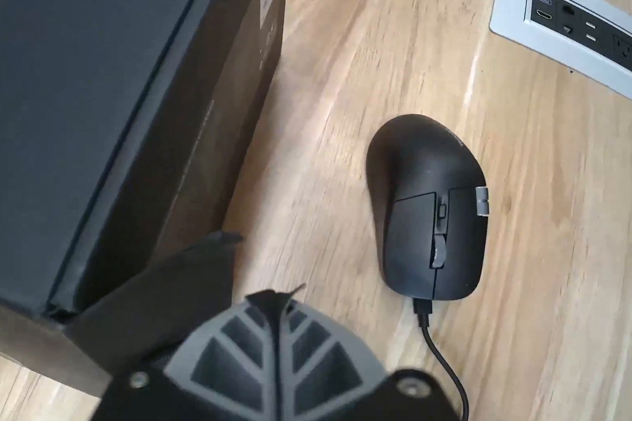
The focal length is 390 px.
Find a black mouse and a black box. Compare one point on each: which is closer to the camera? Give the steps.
Black mouse: at (427, 185), depth ≈ 22.2 cm
Black box: at (69, 146), depth ≈ 10.0 cm
Depths: 10.0 < 22.2
Closer: black box
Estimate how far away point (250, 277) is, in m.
0.241
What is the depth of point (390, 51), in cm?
30.3
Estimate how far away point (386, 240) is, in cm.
22.8
